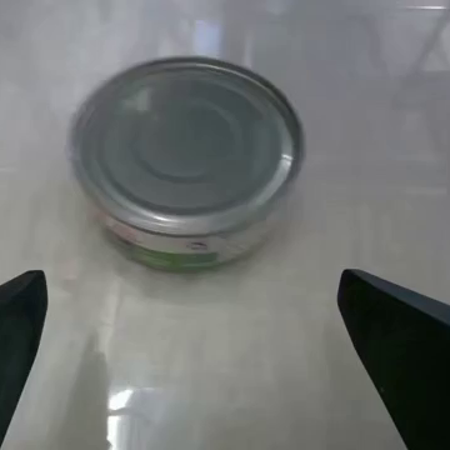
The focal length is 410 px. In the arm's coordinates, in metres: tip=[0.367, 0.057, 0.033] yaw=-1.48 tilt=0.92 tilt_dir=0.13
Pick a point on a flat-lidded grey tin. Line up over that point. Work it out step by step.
Flat-lidded grey tin: at (186, 131)
Spot straight below the gripper: (203, 343)
Gap right in the image ≈ -0.004 m
Gap up in the image ≈ 0.066 m
Image right, in the arm's axes = (cos(yaw), sin(yaw)) = (cos(-1.48), sin(-1.48)) = (0.091, -0.996)
Image up, in the arm's axes = (-sin(yaw), cos(yaw)) = (0.996, 0.091)
Move = gap right · image right + gap up · image up = -0.004 · (0.091, -0.996) + 0.066 · (0.996, 0.091) = (0.065, 0.010) m
Goal = tip + move = (0.367, 0.057) + (0.065, 0.010) = (0.432, 0.067) m
Distance to move = √(0.065² + 0.010²) = 0.066 m
Already lined up (within 0.02 m)? 0.066 ≥ 0.02, so no
